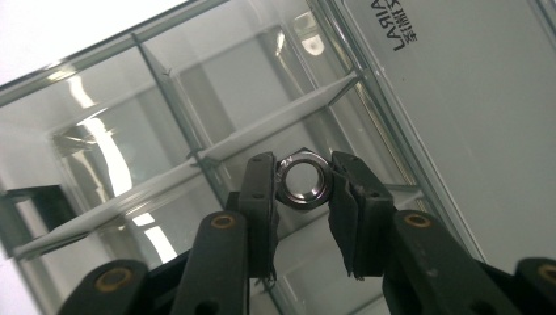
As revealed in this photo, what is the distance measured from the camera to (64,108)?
0.436 feet

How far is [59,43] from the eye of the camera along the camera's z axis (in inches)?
5.29

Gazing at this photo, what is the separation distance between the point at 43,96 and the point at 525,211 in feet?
0.796

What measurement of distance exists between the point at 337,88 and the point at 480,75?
0.089m

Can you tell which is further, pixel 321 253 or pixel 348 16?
pixel 321 253

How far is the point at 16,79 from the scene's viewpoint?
0.429ft

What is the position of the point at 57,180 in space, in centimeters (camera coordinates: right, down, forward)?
(-10.2, 1.1, 13.1)

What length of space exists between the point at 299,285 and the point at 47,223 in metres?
0.110

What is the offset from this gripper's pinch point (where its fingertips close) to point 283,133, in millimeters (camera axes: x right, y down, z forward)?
(-6, -18, 27)

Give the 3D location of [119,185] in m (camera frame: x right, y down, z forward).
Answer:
(-0.074, 0.013, 0.133)

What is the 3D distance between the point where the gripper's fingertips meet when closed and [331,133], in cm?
3.9

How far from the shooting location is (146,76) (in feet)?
0.448

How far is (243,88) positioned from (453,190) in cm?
11.6

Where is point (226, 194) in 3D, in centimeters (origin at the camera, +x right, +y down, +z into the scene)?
(-2.3, 1.7, 13.1)

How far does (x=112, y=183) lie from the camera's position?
5.20 inches

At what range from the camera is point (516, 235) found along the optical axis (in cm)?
14.3

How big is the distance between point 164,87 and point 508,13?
179 millimetres

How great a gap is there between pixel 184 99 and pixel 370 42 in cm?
9.1

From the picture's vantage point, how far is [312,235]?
0.139 m

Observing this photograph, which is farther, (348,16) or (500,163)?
(500,163)

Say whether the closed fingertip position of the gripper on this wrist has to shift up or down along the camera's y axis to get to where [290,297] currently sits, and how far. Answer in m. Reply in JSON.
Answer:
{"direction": "down", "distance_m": 0.061}

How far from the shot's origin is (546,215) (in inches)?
5.71

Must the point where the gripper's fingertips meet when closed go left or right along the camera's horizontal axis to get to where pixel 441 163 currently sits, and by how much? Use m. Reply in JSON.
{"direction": "right", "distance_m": 0.072}

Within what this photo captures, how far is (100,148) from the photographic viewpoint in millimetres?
132
